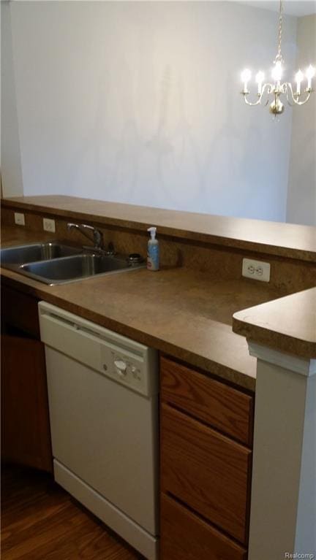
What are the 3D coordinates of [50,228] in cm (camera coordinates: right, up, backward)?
(-63, 30, -285)

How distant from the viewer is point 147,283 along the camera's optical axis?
188 cm

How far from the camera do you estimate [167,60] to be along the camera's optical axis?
429 cm

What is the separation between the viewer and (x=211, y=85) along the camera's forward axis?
470cm

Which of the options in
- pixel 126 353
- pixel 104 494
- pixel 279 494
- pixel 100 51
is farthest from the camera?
pixel 100 51

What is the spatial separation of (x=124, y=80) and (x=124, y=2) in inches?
23.2

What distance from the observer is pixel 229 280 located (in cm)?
188

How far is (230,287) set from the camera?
1800mm

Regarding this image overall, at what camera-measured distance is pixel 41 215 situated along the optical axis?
291 centimetres

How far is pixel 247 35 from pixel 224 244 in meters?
3.92

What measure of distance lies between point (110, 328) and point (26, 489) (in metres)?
1.05

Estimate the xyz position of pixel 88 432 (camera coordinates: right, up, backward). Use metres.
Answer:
(-0.25, -0.54, -1.72)

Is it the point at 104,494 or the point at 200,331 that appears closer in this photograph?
the point at 200,331

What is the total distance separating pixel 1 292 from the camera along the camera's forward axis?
206 cm

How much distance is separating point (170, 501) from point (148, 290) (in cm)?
72

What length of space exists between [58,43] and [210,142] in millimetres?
1840

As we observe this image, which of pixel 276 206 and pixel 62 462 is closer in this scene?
pixel 62 462

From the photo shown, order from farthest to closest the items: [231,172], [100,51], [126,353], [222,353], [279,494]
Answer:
[231,172] > [100,51] > [126,353] > [222,353] > [279,494]

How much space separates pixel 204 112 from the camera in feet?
15.5

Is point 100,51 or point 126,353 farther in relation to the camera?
point 100,51

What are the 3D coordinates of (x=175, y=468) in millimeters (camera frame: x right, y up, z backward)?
(50, -531, -1357)

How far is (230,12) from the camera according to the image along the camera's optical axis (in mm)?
4672

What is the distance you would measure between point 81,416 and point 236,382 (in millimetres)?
798
